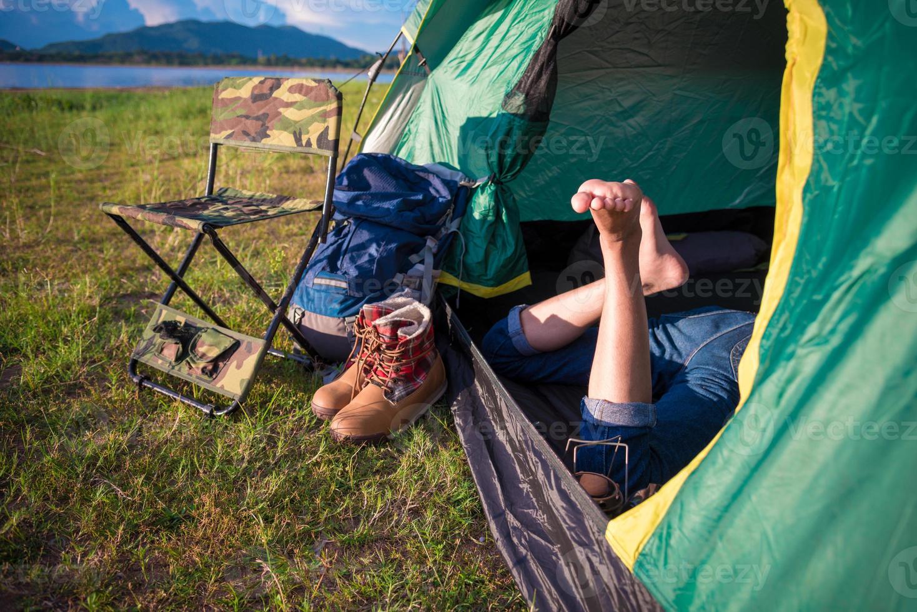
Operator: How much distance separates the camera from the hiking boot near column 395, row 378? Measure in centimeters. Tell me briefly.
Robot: Roughly 125 centimetres from the viewpoint.
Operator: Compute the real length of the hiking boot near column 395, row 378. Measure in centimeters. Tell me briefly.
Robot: 28 centimetres end to end.
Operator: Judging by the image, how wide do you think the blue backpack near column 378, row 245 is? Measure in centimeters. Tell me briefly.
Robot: 28 centimetres
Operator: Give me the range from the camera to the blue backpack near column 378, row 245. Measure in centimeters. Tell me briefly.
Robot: Approximately 140 centimetres.
